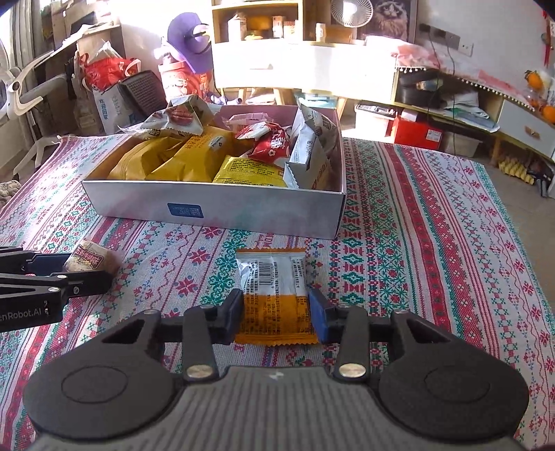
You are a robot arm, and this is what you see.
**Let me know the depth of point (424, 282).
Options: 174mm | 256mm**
174mm

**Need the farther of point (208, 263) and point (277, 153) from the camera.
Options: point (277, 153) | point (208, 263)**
point (277, 153)

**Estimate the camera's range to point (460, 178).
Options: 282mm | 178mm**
282mm

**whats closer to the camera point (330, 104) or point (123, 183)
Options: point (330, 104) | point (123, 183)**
point (123, 183)

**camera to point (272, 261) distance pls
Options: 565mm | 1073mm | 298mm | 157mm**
157mm

